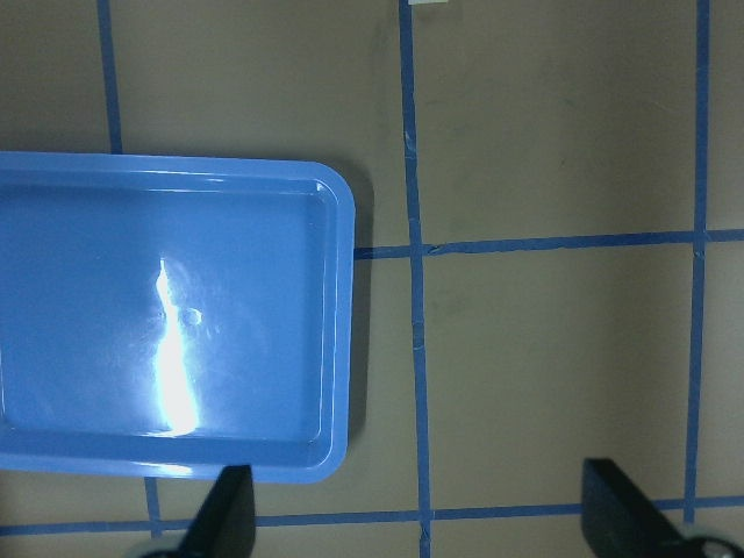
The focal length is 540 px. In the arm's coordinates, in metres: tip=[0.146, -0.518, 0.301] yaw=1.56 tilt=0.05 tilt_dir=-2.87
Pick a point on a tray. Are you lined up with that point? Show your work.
Tray: at (177, 287)
Spot straight below the gripper: (394, 323)
Offset right in the image ≈ -0.185 m
Offset up in the image ≈ 0.036 m
Image right, in the arm's axes = (cos(yaw), sin(yaw)) = (cos(1.56), sin(1.56)) = (0.011, 1.000)
Image up, in the arm's axes = (-sin(yaw), cos(yaw)) = (-1.000, 0.011)
Move = offset right × image right + offset up × image up = -0.185 × (0.011, 1.000) + 0.036 × (-1.000, 0.011) = (-0.038, -0.185) m
Goal = tip + move = (0.146, -0.518) + (-0.038, -0.185) = (0.108, -0.703) m
Distance to move = √((-0.038)² + (-0.185)²) = 0.189 m
Lined up (within 0.02 m)? 0.189 ≥ 0.02, so no
